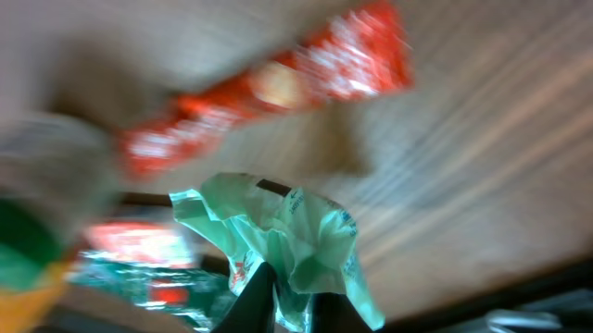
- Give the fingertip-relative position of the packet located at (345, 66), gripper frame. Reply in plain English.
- Shift 21 mm right, 57 mm up and 55 mm forward.
